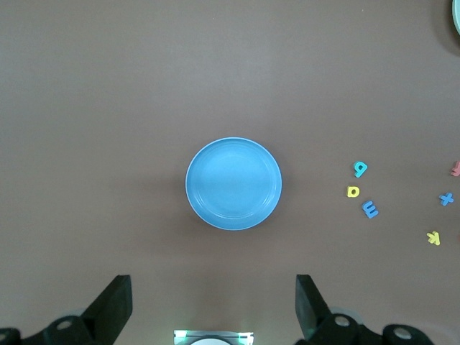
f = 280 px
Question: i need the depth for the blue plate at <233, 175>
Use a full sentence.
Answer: In this image, the depth of the blue plate at <233, 175> is roughly 590 mm.

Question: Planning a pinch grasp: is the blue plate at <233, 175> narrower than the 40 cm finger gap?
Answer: yes

